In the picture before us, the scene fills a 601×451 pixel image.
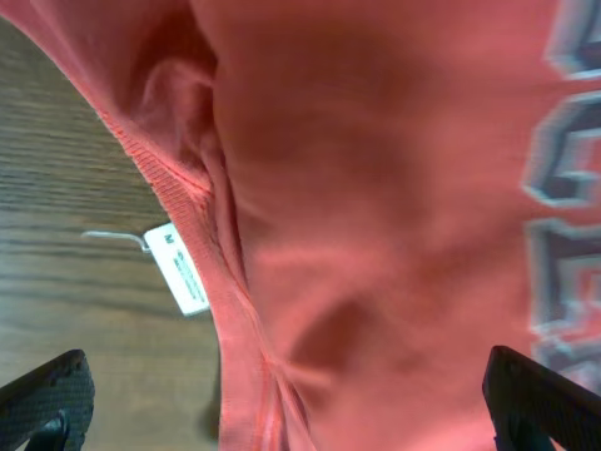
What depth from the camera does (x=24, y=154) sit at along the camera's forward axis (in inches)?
4.36

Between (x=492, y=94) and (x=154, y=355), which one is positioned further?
(x=154, y=355)

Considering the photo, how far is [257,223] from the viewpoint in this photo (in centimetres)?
11.2

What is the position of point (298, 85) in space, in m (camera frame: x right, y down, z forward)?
(-0.001, -0.036, 0.105)

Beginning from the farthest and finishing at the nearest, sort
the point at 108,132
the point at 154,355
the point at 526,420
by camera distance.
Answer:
the point at 154,355 > the point at 108,132 > the point at 526,420

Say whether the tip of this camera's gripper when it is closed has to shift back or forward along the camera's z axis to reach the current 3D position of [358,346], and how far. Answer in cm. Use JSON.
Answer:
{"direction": "forward", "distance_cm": 3.1}

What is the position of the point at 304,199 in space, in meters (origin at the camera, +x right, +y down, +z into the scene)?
(0.001, -0.007, 0.112)

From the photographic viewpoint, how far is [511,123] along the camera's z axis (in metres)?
0.116

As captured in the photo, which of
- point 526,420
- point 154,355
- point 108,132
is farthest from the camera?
point 154,355

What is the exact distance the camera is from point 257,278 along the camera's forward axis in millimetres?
116

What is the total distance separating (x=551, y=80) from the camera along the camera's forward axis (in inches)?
4.48

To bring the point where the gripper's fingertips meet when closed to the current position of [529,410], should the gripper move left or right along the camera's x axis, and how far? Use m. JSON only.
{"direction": "right", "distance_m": 0.048}

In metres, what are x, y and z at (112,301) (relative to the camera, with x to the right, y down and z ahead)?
(-0.062, 0.025, 0.132)

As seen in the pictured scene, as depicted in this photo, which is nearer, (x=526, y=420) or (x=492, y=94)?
(x=526, y=420)

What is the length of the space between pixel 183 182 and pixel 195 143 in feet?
0.039

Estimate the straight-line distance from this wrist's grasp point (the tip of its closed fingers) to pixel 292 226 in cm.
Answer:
3.8

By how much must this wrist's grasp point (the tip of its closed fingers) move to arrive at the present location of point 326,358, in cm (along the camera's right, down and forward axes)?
(1.1, 0.7, 3.0)

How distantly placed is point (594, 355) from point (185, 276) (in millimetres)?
138

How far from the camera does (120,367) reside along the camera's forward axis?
14.2cm

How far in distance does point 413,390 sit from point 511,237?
57 millimetres

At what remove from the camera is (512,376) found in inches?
3.34

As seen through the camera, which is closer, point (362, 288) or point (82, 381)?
point (82, 381)

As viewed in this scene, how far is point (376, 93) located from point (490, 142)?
1.45 inches

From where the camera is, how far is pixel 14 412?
6.8 centimetres

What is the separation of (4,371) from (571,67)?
0.658 ft

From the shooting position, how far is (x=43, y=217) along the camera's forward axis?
0.387ft

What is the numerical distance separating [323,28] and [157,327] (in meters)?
0.107
